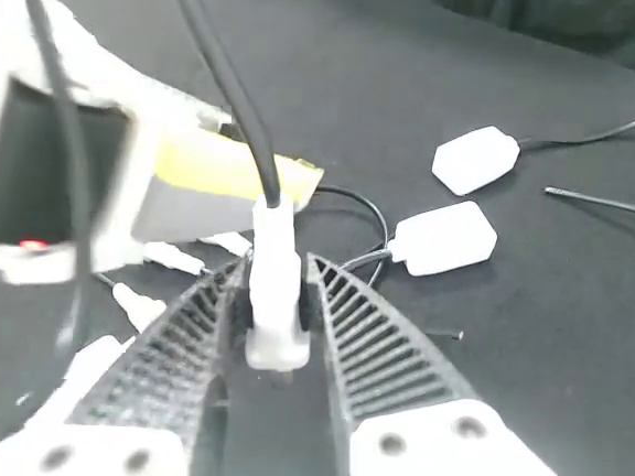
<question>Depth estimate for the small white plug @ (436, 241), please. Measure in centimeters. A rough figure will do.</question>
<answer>27 cm</answer>
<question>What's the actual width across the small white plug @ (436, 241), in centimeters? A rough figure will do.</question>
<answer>3 cm</answer>
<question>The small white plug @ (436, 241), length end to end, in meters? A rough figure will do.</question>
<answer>0.06 m</answer>
